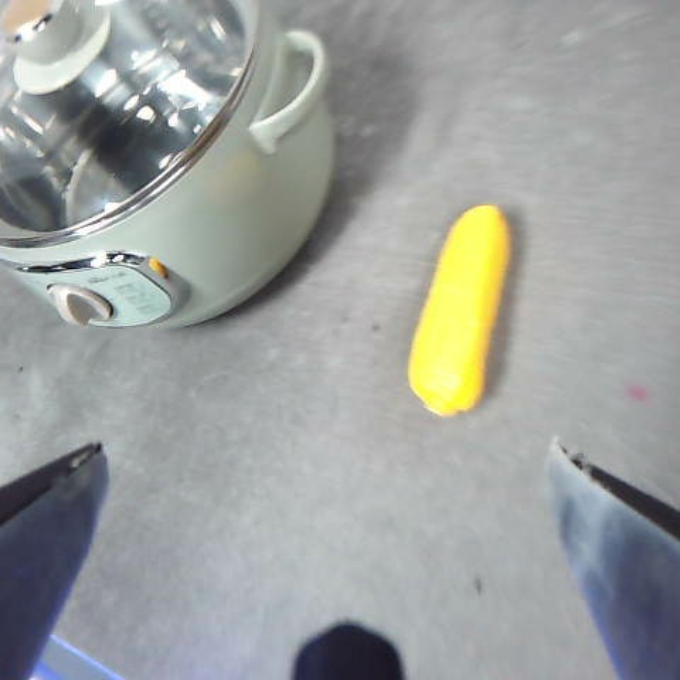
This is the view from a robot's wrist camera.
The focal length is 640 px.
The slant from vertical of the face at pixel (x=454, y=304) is 86 deg.
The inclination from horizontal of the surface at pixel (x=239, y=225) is 88 deg.
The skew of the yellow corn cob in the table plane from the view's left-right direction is 75 deg.
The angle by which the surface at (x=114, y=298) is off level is 84 deg.
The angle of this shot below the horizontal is 59 deg.
